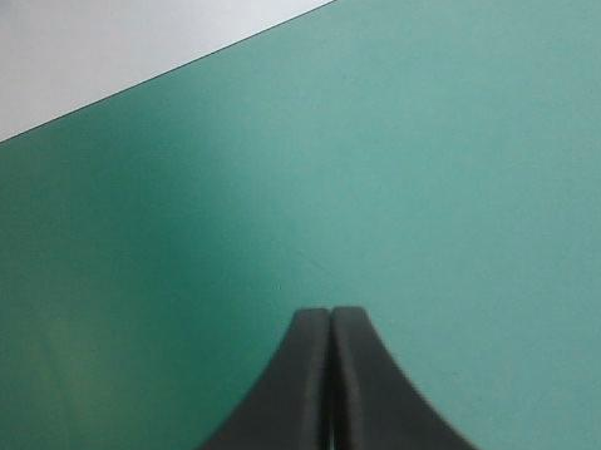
### Taking 10 in as the threshold, is the surface at [267, 93] beyond it from the camera?
yep

### Taking 140 in as the threshold, is the surface at [227, 19] beyond it from the camera?
nope

### Taking 60 in as the threshold, is the surface at [427, 6] beyond it from the camera?
nope

### Taking 37 in as the threshold, is the surface at [94, 296] beyond it from the camera?
nope

### Taking 40 in as the threshold, is the surface at [95, 30] beyond it from the camera?
yep

### Taking 26 in as the threshold, is the surface at [372, 298] beyond it from the camera?
nope

### What's the spatial distance between the surface at [94, 296] and the surface at [372, 298] in inches? Use a full sentence.
The estimated distance from the surface at [372, 298] to the surface at [94, 296] is 9.6 in.

### Where along the depth axis is the surface at [267, 235], counting from the camera in inches? Use a full sentence.
The depth of the surface at [267, 235] is 21.9 in.

